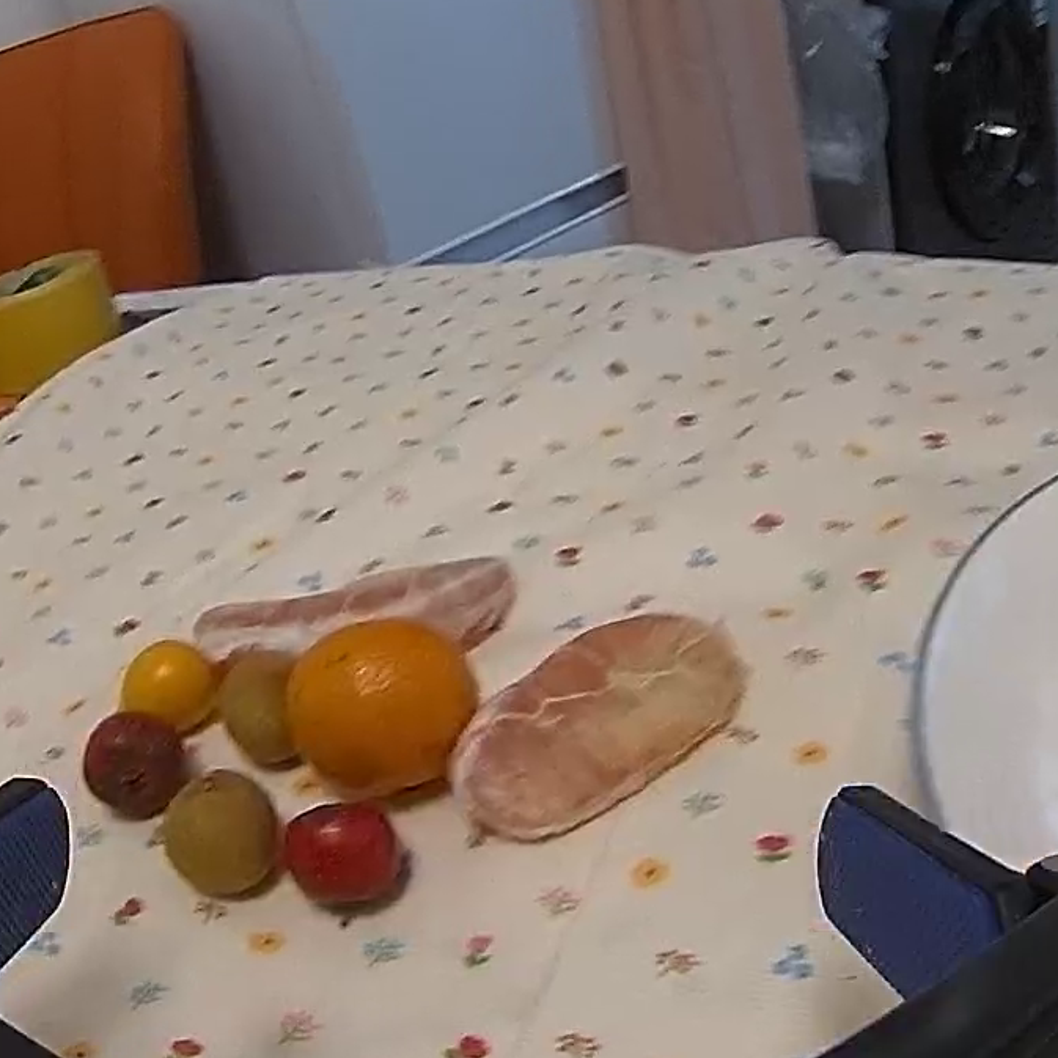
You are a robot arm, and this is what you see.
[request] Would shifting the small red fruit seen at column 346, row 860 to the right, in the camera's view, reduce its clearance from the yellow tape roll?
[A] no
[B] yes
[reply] [A] no
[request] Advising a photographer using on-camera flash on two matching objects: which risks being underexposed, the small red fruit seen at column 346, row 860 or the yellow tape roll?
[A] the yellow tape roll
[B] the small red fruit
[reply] [A] the yellow tape roll
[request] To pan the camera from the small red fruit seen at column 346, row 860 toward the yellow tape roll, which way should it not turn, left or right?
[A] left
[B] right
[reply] [B] right
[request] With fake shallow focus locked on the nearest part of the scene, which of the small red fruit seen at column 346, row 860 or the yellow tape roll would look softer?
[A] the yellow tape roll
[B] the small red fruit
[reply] [A] the yellow tape roll
